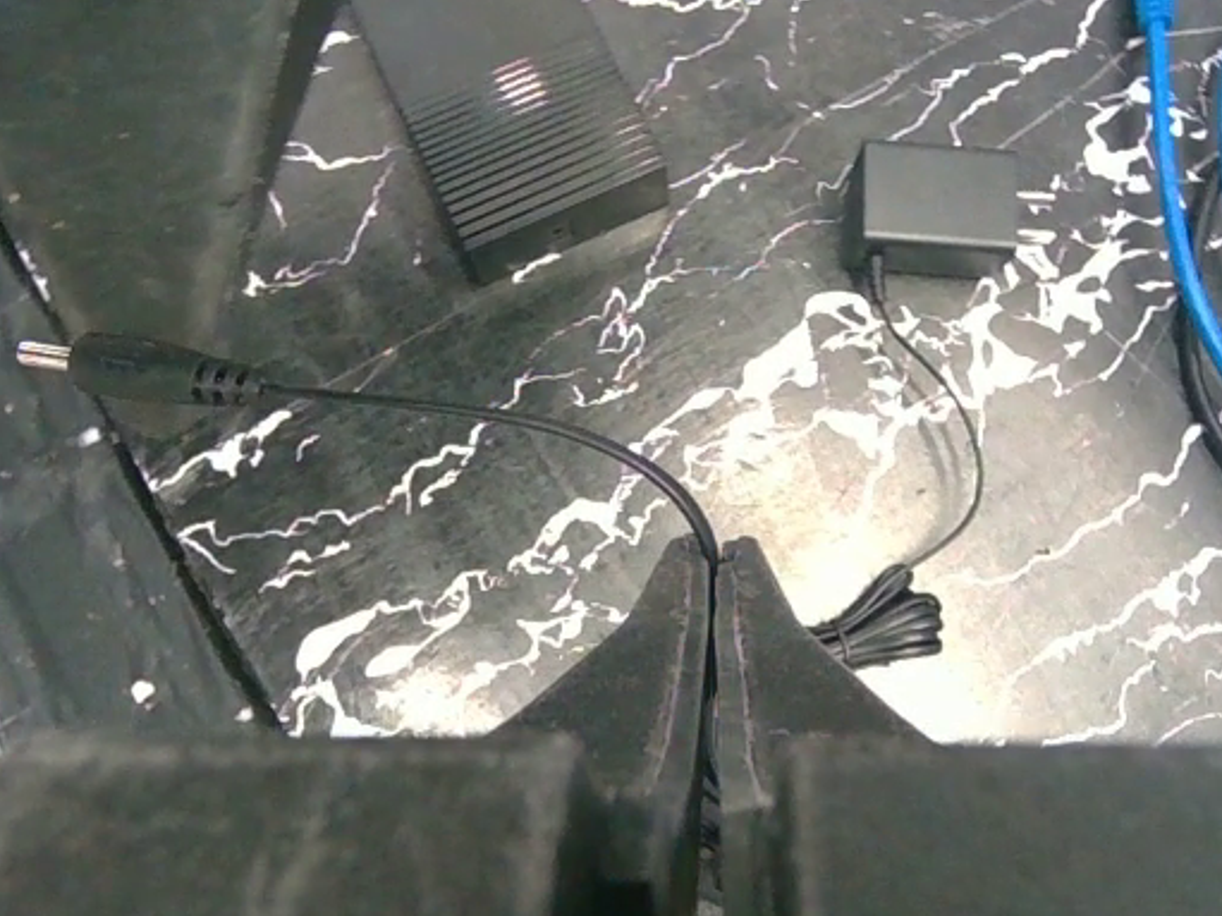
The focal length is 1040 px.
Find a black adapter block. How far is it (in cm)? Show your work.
Location: (931, 197)
Endpoints: (846, 205), (1020, 214)
Size in pixels = sqrt((1020 - 846)^2 + (214 - 205)^2) = 174 px
True size: about 5.3 cm
Distance from the camera = focal length * true size / size in pixels = 1040 * 5.3 / 174 = 31.7 cm
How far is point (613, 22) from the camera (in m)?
0.35
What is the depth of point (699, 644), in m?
0.10
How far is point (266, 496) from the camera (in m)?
0.31
